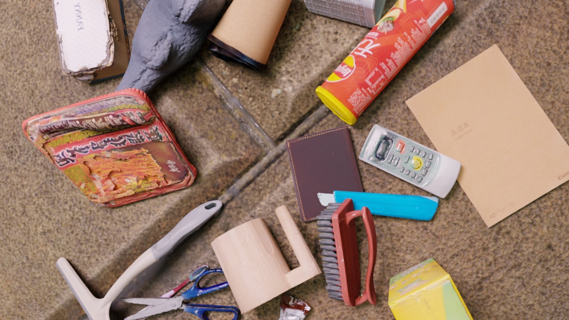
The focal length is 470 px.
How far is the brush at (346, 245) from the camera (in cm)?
61.8
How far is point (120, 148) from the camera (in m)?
0.608
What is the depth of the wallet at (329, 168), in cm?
66.8
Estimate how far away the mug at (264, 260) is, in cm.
63.0
